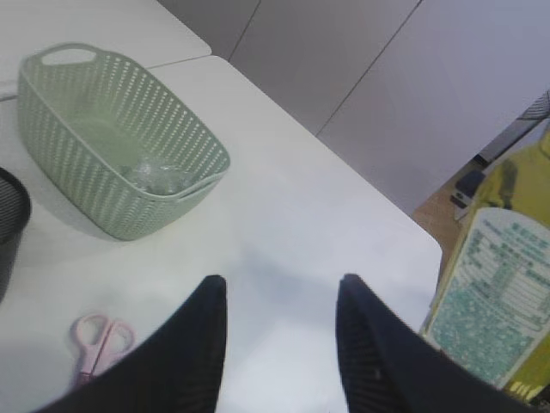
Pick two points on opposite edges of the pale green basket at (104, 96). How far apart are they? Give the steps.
True size ≈ 17.2 cm
Edges: (57, 186), (160, 82)
Size in the image = √((160 - 57)² + (186 - 82)²) = 146 px
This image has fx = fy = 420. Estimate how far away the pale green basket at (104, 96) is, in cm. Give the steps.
Distance = focal length × true size / size in the image = 420 × 17.2 / 146 = 49.5 cm
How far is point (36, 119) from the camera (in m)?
0.411
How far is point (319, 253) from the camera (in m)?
0.608
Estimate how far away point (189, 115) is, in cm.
51.1
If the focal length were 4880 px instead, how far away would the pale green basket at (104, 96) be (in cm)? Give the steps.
Distance = focal length × true size / size in the image = 4880 × 17.2 / 146 = 574.9 cm
